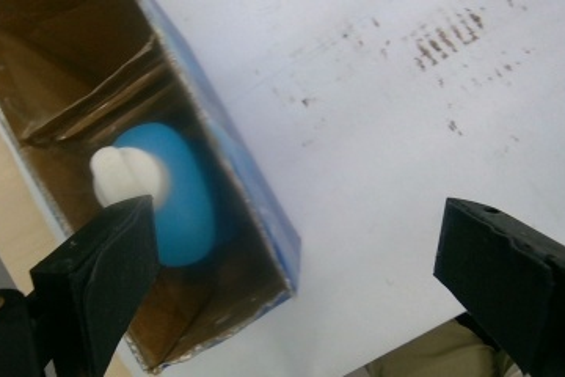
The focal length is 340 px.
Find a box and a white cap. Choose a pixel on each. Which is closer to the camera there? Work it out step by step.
Box: pixel (82, 66), depth ≈ 31.1 cm
White cap: pixel (131, 176), depth ≈ 15.2 cm
Compare the depths: 15.2 < 31.1
Closer: white cap
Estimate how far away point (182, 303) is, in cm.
25.7
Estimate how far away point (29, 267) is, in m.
0.39
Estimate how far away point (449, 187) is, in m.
0.33
